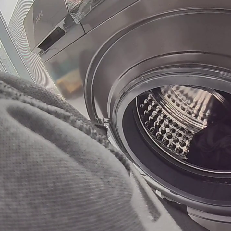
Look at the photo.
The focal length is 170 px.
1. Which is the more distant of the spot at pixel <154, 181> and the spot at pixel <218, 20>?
Between the spot at pixel <154, 181> and the spot at pixel <218, 20>, the greater distance from the camera belongs to the spot at pixel <154, 181>.
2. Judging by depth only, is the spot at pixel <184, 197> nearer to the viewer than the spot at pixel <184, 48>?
nope
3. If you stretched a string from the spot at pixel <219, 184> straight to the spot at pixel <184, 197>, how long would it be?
The Euclidean distance from the spot at pixel <219, 184> to the spot at pixel <184, 197> measures 0.084m.
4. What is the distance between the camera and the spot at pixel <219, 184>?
In camera coordinates, the spot at pixel <219, 184> has a depth of 0.353m.
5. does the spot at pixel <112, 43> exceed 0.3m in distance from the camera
nope
